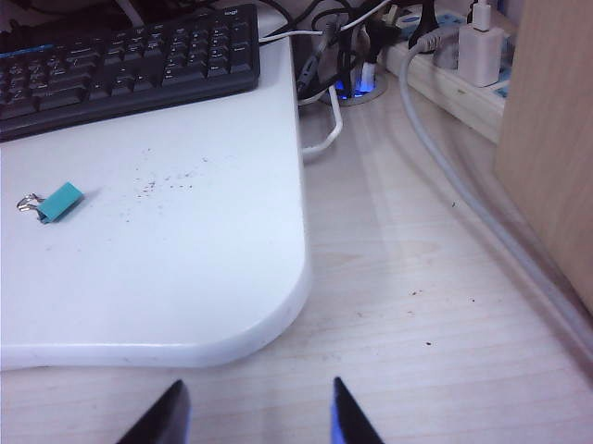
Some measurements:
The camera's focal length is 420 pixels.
1. Scanning the photo from its left edge to its right, does the centre come after or before the blue clip at pixel column 52, row 207?
after
2. If the gripper must move away from the blue clip at pixel column 52, row 207, should it shift left or right in this view?
right
